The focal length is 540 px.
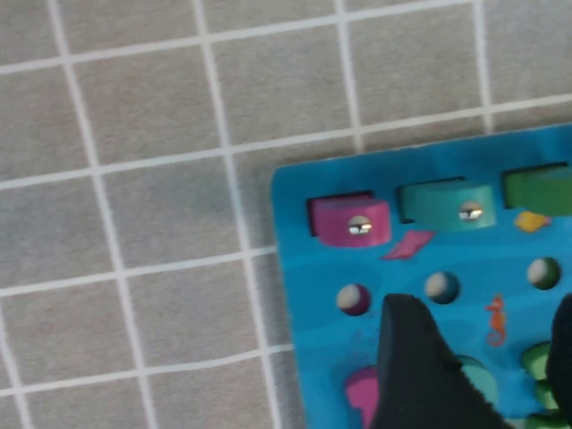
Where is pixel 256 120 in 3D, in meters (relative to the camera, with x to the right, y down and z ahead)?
(-0.011, -0.035, 0.191)

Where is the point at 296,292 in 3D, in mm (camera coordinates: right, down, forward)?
(3, 26, 195)

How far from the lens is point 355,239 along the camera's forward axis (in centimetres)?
15.9

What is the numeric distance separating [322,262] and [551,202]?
0.076 metres

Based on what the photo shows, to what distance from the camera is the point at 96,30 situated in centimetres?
18.6

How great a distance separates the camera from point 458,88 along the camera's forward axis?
0.629ft

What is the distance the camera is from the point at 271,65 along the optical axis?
0.189 metres

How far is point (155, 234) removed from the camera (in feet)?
0.640

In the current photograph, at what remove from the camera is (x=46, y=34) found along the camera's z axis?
0.186 meters

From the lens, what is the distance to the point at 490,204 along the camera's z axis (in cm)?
15.9

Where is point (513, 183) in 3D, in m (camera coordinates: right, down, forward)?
(0.079, -0.013, 0.191)

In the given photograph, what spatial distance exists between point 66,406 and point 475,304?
15.4 cm

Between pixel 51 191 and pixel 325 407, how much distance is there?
4.94 inches

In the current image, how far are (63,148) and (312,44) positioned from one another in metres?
0.093

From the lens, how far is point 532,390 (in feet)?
0.661

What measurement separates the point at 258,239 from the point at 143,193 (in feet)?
0.144

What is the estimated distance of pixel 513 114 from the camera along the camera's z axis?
0.634 ft
